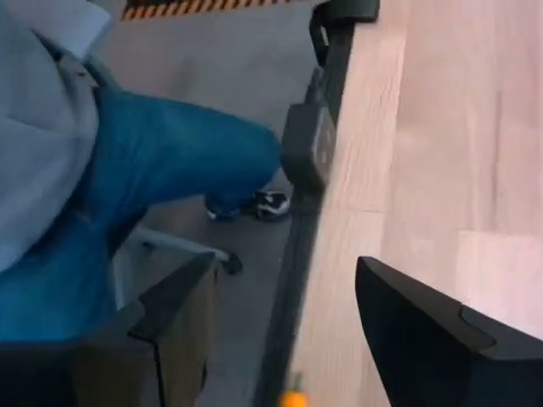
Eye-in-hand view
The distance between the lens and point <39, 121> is 0.430 metres.
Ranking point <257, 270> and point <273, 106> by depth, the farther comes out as point <273, 106>.
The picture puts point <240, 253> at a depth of 1.056 metres.
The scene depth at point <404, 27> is 0.314 metres.
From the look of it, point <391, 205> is 0.260 metres from the camera.
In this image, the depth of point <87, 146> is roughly 0.492 metres.
